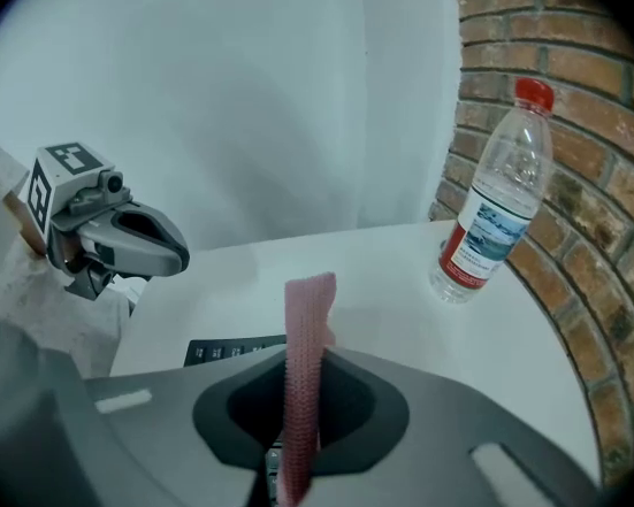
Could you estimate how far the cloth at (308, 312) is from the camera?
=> 9 centimetres
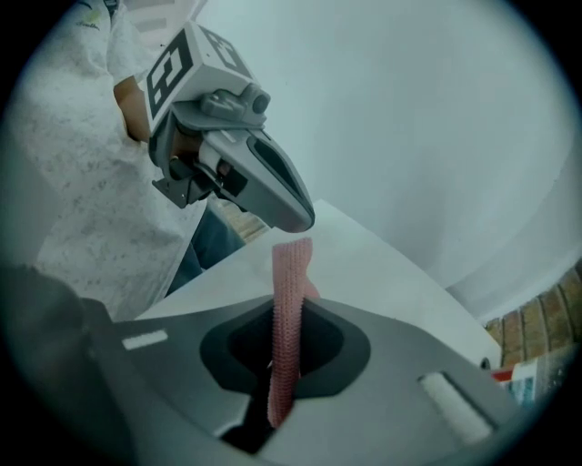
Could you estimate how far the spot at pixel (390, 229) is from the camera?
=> 42 centimetres
